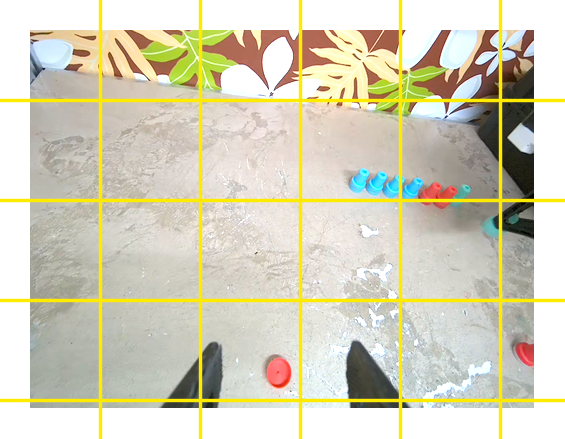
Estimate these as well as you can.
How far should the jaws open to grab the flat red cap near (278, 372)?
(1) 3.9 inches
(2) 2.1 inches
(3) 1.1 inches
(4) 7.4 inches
(3)
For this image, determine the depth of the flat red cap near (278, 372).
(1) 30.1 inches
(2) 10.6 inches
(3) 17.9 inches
(2)
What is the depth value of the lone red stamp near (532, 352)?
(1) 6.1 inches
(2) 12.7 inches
(2)
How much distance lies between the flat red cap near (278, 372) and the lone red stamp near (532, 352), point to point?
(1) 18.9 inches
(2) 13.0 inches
(2)
